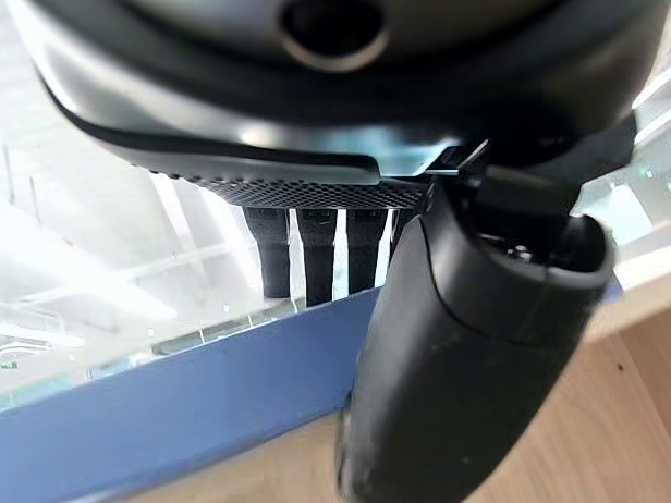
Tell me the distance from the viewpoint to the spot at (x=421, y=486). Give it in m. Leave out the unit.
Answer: 0.072
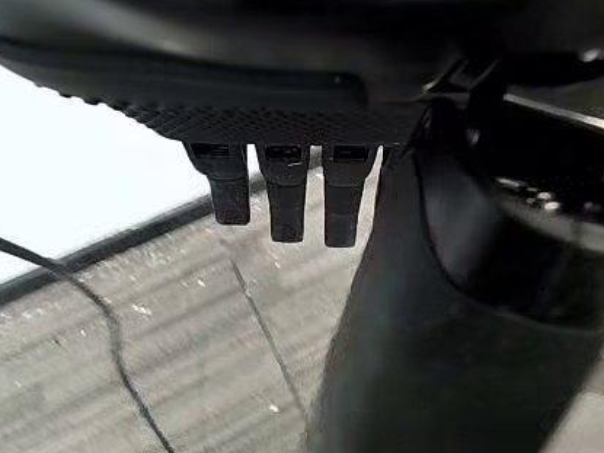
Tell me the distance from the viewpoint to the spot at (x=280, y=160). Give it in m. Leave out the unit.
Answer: 0.123
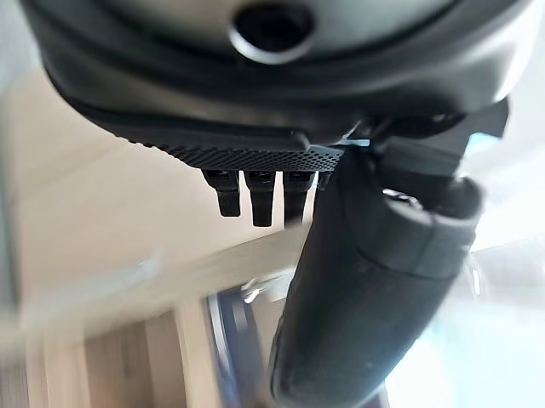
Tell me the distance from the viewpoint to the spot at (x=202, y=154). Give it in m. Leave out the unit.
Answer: 0.084
